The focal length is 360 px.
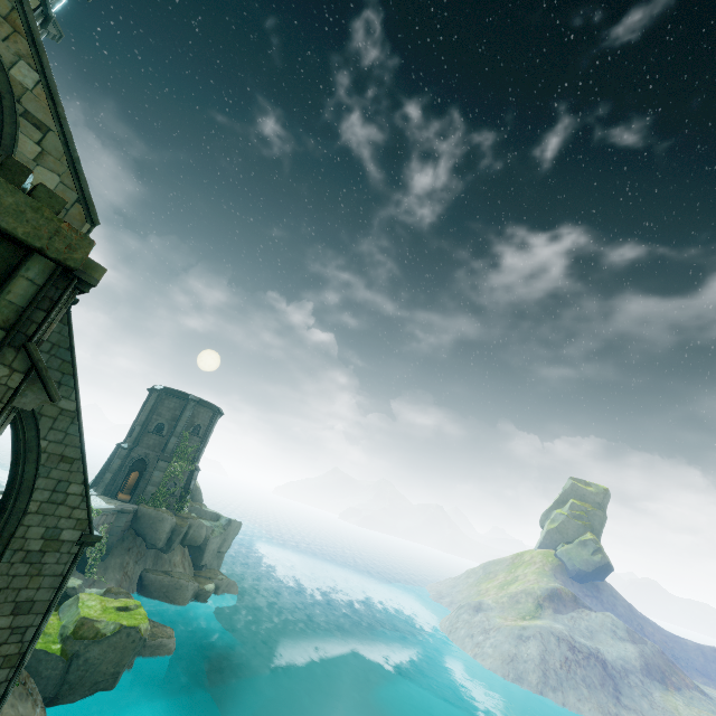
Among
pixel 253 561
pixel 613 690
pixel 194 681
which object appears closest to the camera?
pixel 194 681

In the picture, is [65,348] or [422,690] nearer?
[65,348]

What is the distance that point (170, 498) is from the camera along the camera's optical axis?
101 feet

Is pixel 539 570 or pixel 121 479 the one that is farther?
pixel 539 570

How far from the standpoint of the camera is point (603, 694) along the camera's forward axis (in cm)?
3020

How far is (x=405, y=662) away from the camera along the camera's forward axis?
3791cm

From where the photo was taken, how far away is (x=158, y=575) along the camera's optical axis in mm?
26062

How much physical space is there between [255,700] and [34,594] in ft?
99.5

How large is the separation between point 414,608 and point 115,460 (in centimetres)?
5018

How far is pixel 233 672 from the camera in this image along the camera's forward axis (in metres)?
30.6

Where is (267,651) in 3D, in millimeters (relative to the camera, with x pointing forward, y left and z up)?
(37219, 9363, -30531)

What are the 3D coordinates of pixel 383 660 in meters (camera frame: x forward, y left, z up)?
(38.72, -2.72, -32.73)

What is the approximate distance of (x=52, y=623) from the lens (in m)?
14.2

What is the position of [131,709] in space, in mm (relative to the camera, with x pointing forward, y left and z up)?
(16109, 10194, -15832)

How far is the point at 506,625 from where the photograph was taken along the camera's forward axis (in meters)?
37.3

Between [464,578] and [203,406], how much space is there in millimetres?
57354

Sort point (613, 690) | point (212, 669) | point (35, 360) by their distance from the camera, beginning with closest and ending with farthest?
point (35, 360), point (212, 669), point (613, 690)

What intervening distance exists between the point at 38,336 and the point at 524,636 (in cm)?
4520

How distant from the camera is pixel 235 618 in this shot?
49.7 metres

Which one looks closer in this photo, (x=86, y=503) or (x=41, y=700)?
(x=86, y=503)

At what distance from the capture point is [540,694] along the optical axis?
3019 cm

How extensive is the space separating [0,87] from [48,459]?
31.2ft

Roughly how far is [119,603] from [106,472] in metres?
17.2
